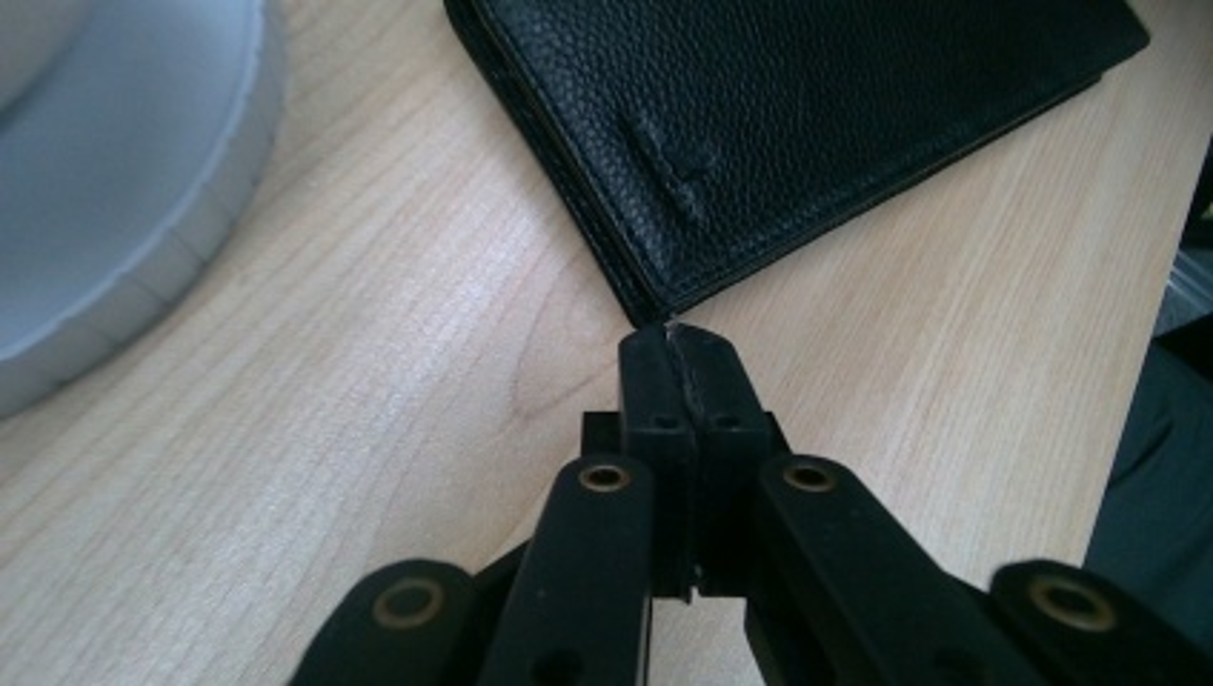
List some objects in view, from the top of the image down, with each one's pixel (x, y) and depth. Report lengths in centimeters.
1. black leather wallet: [693, 147]; 13.3 cm
2. gray round plastic base: [127, 167]; 10.6 cm

